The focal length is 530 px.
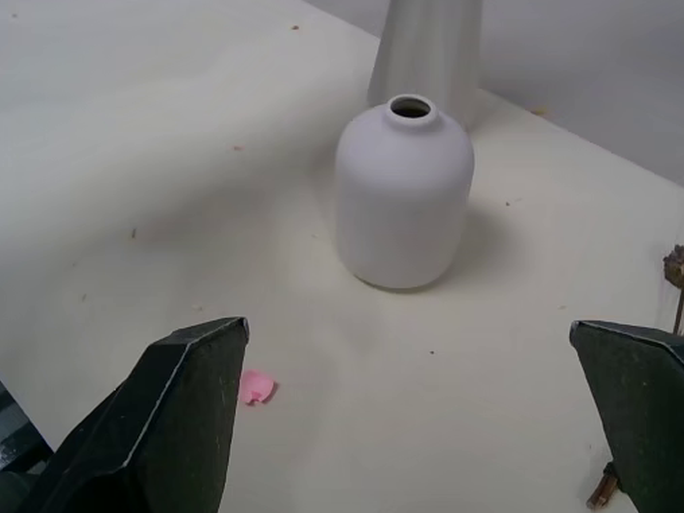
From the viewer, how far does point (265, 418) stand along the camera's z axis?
24.9cm

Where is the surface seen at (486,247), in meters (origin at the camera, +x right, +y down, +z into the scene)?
(0.090, -0.006, 0.328)

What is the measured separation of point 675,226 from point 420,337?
200 mm

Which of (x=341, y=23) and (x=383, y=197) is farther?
(x=341, y=23)

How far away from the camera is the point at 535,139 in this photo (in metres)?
0.405

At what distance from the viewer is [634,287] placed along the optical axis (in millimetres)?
308

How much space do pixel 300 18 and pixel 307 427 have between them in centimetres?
40.6

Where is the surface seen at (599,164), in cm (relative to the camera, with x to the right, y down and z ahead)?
(19.1, -6.8, 38.7)

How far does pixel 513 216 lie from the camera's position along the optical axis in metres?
0.347

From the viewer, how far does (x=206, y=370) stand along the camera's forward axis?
0.263 ft

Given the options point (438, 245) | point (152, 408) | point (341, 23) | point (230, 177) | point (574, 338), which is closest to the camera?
point (152, 408)

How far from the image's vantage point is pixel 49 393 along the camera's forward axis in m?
0.254

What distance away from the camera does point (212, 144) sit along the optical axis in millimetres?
387

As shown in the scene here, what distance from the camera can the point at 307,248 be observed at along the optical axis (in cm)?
32.3

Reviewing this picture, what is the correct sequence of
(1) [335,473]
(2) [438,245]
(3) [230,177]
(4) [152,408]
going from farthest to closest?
(3) [230,177], (2) [438,245], (1) [335,473], (4) [152,408]

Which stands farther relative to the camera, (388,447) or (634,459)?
(388,447)

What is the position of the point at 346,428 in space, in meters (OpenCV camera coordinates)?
(0.003, 0.081, 0.247)

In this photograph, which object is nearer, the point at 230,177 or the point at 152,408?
the point at 152,408

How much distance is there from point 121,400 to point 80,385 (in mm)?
220

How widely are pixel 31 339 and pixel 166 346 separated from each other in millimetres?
239

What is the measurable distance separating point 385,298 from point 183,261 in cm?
11.8

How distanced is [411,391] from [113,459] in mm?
216

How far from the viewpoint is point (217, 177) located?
1.191ft
